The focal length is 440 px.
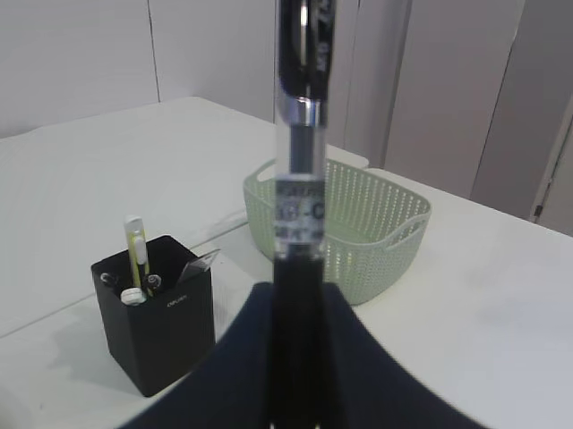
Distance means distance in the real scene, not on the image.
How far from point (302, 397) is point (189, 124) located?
942 mm

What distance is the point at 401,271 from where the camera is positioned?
49.1 cm

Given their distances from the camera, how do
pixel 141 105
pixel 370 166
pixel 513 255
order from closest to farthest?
pixel 513 255 < pixel 141 105 < pixel 370 166

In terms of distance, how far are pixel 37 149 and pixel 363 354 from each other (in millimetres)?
913

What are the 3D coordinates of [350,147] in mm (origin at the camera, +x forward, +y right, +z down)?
(1743, 251, -206)

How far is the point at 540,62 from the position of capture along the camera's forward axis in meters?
1.359

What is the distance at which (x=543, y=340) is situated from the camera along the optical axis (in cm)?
44.2

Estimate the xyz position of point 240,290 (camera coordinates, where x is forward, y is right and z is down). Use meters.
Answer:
(0.502, -0.053, 0.104)

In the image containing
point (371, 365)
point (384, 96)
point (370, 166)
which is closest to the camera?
point (371, 365)

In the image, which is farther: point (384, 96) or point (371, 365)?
point (384, 96)

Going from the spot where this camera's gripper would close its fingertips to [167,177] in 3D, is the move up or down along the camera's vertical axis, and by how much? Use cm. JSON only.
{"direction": "up", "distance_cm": 7.0}

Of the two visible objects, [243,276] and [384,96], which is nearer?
[243,276]

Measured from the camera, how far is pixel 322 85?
93 millimetres

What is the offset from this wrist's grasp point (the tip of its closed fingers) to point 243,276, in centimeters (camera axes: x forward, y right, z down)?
(40.4, -5.4, 6.0)

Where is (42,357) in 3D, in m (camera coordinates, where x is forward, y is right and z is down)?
(0.413, -0.227, 0.146)

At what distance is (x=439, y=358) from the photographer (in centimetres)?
41.9

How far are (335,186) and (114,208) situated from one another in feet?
1.079

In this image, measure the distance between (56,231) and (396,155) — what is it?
1478 millimetres

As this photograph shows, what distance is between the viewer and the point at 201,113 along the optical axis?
106.3cm

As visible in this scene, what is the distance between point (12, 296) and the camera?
487 mm

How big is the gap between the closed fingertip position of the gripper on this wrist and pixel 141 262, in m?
0.304

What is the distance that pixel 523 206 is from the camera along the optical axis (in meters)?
1.524

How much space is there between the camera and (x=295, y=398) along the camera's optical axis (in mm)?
100

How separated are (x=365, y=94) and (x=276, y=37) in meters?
0.524

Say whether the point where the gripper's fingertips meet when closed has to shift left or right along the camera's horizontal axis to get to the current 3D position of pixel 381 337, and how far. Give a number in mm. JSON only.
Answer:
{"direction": "right", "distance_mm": 92}

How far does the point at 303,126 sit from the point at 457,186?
1.710 meters
